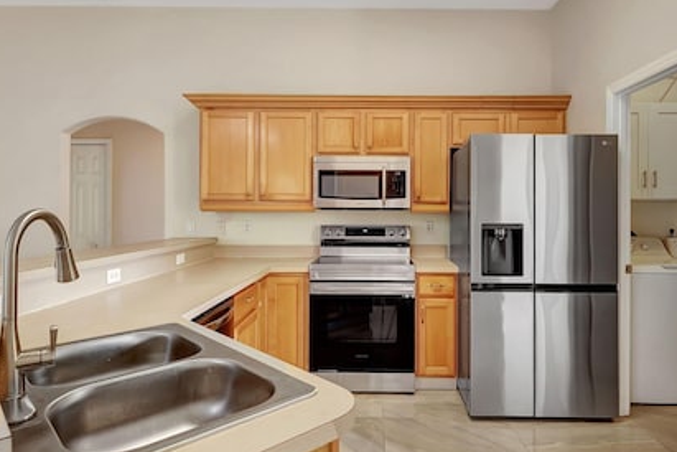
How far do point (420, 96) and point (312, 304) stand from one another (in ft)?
6.14

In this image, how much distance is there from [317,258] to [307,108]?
1262mm

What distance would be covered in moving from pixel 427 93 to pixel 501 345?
2.30 meters

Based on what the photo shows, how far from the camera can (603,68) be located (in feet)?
9.11

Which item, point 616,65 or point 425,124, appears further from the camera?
point 425,124

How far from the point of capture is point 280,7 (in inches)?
149

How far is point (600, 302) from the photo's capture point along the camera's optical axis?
2.54 metres

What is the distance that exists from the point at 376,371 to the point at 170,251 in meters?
1.65

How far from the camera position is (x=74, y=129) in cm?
420

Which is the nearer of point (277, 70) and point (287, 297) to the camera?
point (287, 297)

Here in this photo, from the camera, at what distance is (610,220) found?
8.25 ft

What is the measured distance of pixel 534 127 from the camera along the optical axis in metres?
3.37

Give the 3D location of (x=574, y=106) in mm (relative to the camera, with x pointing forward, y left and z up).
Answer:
(3246, -1914, 966)

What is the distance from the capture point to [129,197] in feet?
19.4

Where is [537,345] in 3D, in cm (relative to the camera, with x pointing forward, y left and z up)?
(262, -128, -76)

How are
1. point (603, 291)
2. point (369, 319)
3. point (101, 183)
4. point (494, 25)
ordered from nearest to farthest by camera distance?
point (603, 291), point (369, 319), point (494, 25), point (101, 183)

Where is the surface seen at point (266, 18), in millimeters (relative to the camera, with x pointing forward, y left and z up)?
(3890, 642, 1892)

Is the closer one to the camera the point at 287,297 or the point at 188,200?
the point at 287,297

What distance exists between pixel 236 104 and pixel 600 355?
322 centimetres

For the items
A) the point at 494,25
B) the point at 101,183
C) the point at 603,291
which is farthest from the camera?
the point at 101,183

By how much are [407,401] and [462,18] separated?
3281mm

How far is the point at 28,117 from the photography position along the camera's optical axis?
413cm

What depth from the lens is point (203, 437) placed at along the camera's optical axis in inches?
31.4
